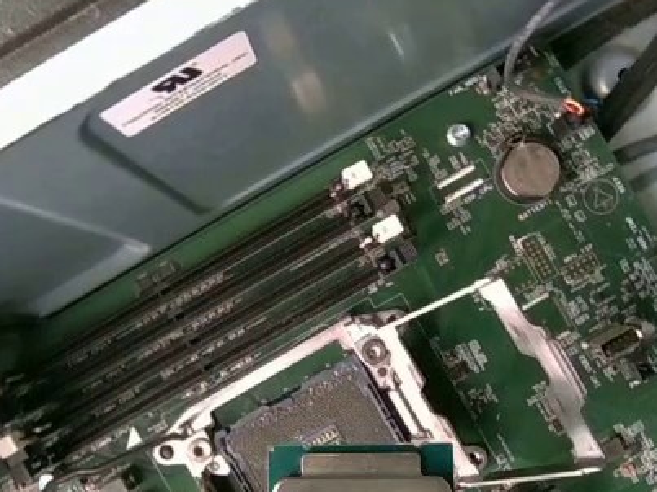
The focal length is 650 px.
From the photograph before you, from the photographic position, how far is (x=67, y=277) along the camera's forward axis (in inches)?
8.42

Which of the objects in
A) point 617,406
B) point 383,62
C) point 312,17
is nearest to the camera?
point 312,17

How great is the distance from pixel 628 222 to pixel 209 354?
0.511 feet

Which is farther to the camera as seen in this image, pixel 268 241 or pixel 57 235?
pixel 268 241

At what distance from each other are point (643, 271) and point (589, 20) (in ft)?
0.318

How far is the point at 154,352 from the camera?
0.228 meters

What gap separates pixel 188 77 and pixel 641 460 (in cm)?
20.0

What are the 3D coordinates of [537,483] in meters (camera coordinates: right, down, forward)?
(0.074, 0.084, 0.220)

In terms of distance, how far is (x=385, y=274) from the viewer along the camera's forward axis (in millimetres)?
225

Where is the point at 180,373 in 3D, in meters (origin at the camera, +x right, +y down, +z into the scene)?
(-0.053, 0.046, 0.227)

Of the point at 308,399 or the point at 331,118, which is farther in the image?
the point at 308,399

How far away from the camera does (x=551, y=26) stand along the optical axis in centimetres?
23.3

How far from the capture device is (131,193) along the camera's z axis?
0.165m

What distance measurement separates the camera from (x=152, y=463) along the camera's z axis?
0.740 ft

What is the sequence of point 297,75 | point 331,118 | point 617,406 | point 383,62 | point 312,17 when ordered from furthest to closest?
1. point 617,406
2. point 331,118
3. point 383,62
4. point 297,75
5. point 312,17

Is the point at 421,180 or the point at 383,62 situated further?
the point at 421,180

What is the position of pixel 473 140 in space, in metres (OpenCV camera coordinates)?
(0.051, -0.037, 0.233)

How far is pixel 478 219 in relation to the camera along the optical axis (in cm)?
23.0

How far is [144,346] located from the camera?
0.750 ft

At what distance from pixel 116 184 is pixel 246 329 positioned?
0.290 ft

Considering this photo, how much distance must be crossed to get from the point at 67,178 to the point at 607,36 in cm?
20.6

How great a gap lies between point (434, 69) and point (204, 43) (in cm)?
11.4

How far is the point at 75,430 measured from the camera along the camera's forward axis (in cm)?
22.7
